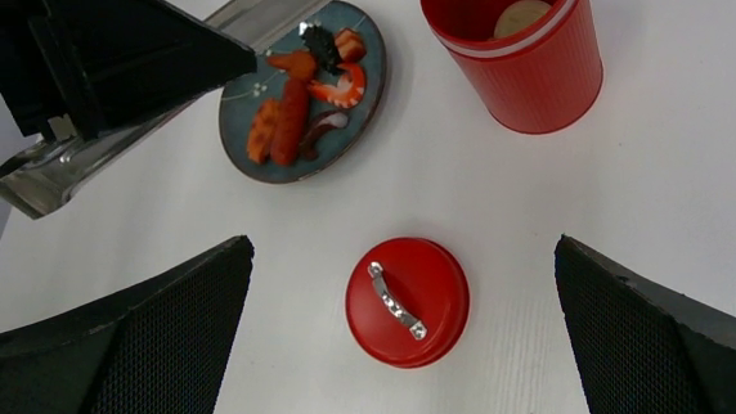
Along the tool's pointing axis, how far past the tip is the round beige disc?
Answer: Around 27.6 cm forward.
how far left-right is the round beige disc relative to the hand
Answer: About 9.3 cm to the right.
